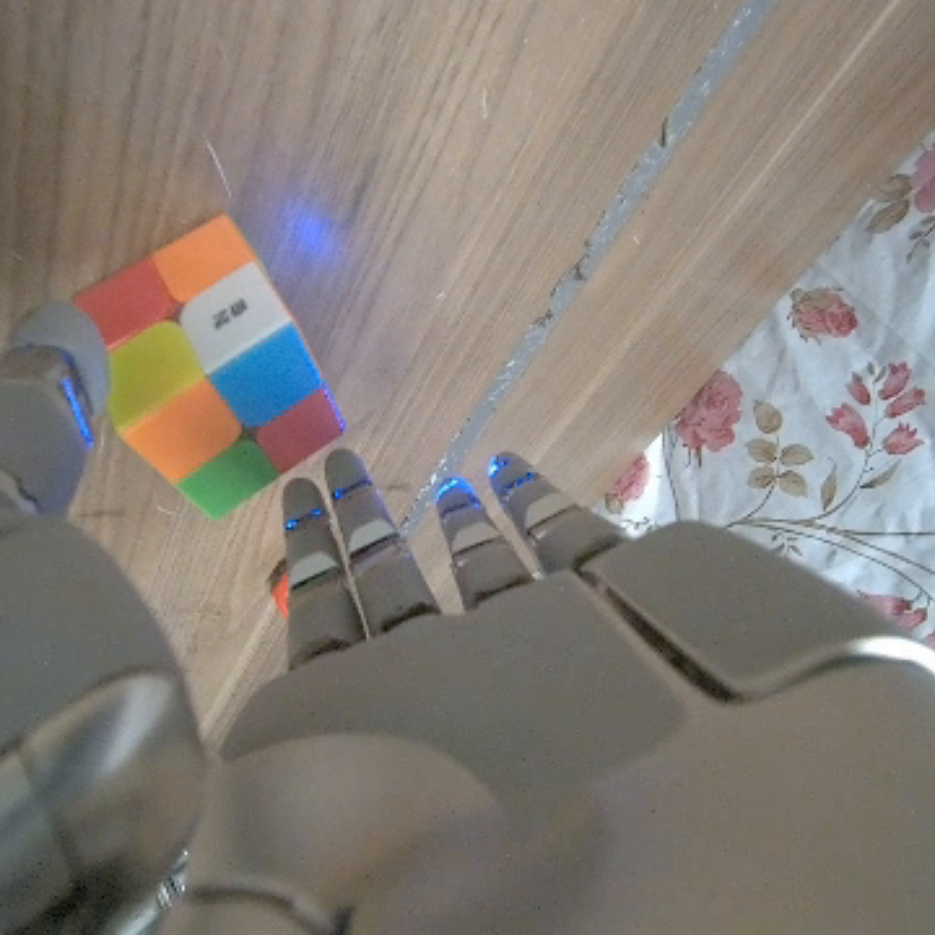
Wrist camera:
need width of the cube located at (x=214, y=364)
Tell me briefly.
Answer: I'd say 48 millimetres.
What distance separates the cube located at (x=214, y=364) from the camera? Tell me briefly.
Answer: It's roughly 139 millimetres from the lens.
